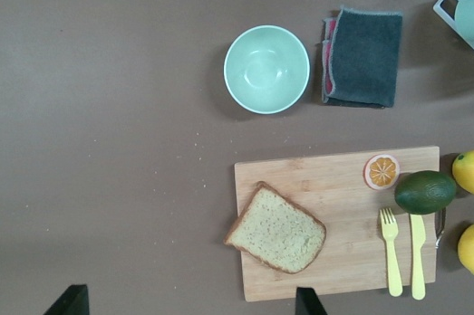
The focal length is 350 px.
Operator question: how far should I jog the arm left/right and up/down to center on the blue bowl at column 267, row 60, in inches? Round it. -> 3 in right and 7 in up to line up with the blue bowl at column 267, row 60.
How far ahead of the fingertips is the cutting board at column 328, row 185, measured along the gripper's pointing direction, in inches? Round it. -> 16 in forward.
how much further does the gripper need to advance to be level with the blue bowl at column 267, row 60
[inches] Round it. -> About 15 in along the axis.
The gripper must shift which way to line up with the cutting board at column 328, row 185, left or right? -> Right, that's it.
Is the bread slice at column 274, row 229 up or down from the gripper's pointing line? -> To aim directly at the bread slice at column 274, row 229, the end effector must shift, in its own frame, down.
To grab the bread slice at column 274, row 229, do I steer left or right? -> Easy: right.
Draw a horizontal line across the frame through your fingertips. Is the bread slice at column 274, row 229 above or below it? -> The bread slice at column 274, row 229 appears above the fingertips in the frame.
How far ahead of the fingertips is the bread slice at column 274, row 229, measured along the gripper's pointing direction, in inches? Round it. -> 15 in more.
